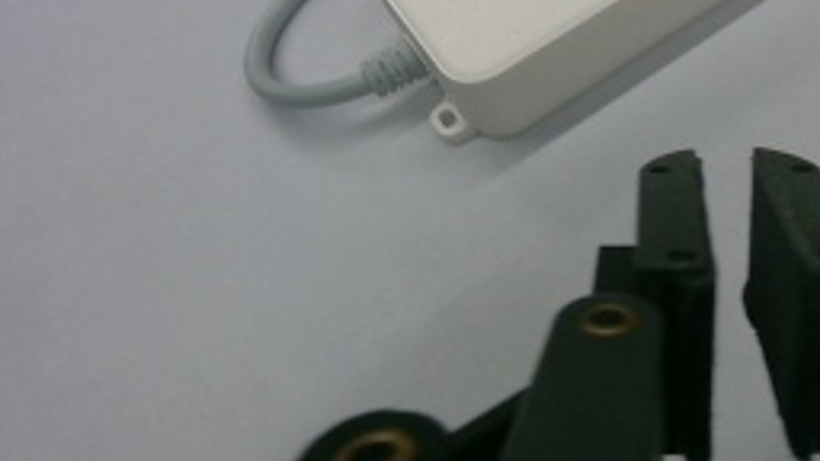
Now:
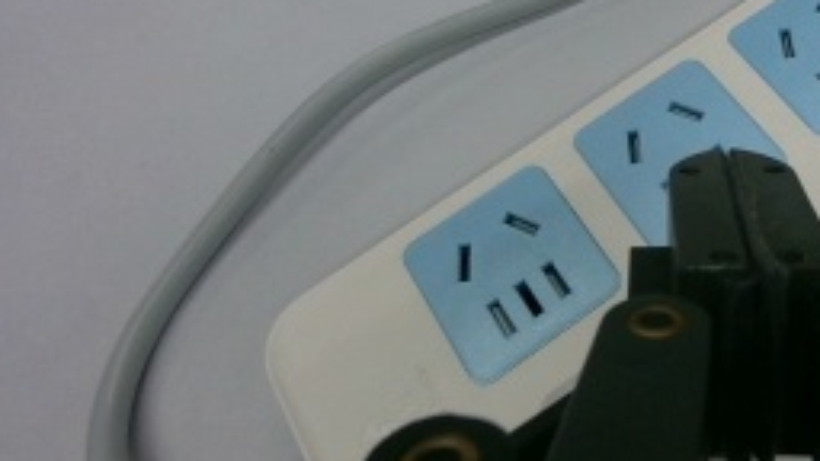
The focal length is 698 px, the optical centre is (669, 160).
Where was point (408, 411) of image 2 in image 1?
out of view
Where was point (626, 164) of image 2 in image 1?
out of view
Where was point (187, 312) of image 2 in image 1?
[304, 10]
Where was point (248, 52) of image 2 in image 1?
out of view
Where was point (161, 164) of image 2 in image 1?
out of view
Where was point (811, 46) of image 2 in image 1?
out of view
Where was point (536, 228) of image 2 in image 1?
out of view
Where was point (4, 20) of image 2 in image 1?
out of view
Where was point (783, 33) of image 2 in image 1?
out of view
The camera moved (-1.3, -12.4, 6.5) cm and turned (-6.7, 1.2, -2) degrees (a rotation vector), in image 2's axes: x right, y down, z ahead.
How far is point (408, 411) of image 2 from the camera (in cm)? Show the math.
Same point in image 1: out of view, so can't triangulate
Depth ~ 12.9 cm
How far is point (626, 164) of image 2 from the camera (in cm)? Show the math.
Same point in image 1: out of view, so can't triangulate
Depth ~ 14.7 cm
